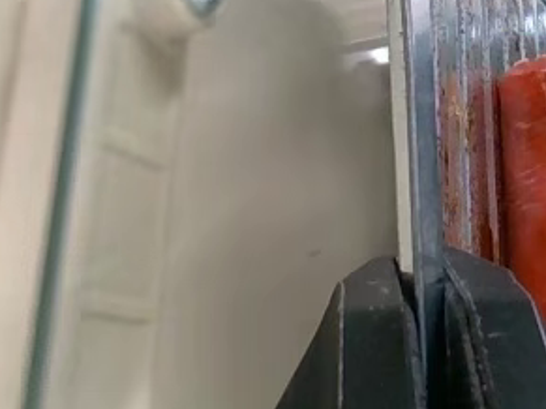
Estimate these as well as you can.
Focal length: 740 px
Input: Camera distance of the cream bar handle at (x=130, y=327)?
Output: 17 centimetres
Input: Verify: the surface at (x=402, y=51) has smaller depth from the camera than the surface at (x=483, y=222).
Output: Yep
Input: Compute the depth of the surface at (x=515, y=136) in camera coordinates.
Output: 14 centimetres
Input: Let me know how far beyond the surface at (x=381, y=351) the surface at (x=445, y=244) sits along the viewing direction.
Output: 2 centimetres
Input: In three-dimensional space, how far apart are the cream bar handle at (x=130, y=327) and the surface at (x=445, y=244)?
Output: 10 centimetres
Input: Can you measure the surface at (x=389, y=404) to the surface at (x=539, y=321)?
Output: 2 centimetres
